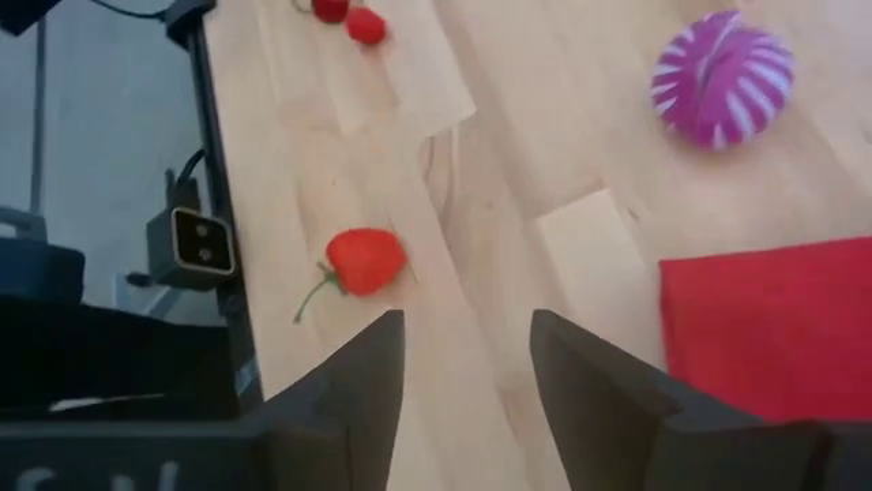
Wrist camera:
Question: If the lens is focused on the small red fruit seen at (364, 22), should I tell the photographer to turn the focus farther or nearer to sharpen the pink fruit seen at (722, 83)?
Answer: Nearer.

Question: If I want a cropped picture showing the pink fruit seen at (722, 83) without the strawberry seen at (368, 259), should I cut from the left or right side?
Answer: Left.

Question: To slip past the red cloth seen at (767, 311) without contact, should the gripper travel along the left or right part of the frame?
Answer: Left.

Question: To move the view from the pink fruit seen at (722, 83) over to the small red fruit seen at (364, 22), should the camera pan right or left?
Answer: Left.

